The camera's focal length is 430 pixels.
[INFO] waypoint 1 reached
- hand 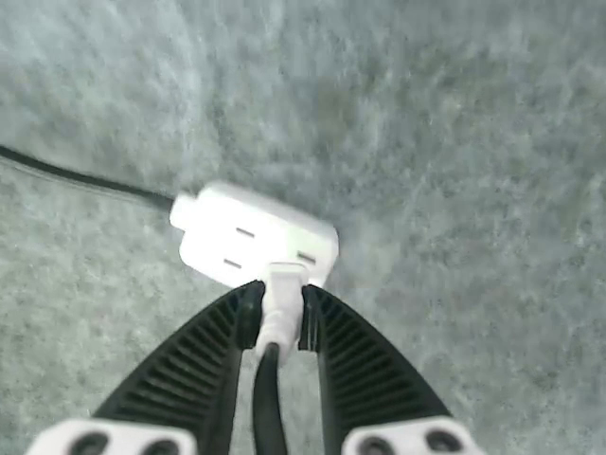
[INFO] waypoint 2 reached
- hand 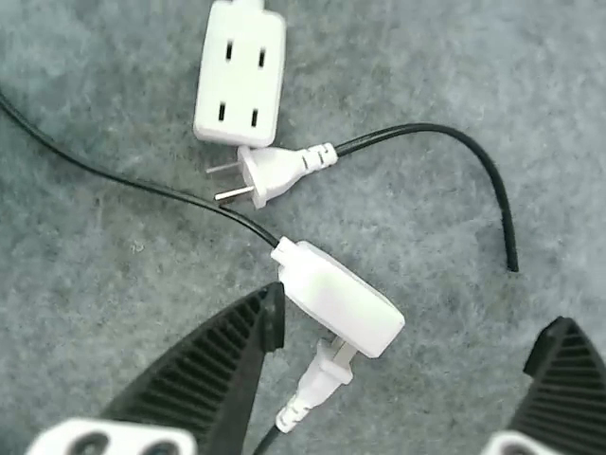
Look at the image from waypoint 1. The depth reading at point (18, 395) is 19 cm.
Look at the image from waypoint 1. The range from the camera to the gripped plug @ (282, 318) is 11 cm.
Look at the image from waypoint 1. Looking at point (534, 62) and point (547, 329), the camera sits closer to point (534, 62).
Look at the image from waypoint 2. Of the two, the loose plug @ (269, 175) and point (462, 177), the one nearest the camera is the loose plug @ (269, 175).
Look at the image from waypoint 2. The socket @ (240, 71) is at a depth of 16 cm.
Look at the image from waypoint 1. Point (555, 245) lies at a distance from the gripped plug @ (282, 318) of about 11 cm.
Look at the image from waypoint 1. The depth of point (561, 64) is 14 cm.
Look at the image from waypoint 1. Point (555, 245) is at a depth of 16 cm.
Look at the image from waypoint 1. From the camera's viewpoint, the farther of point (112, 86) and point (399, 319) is point (399, 319).
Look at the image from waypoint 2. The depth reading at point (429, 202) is 19 cm.
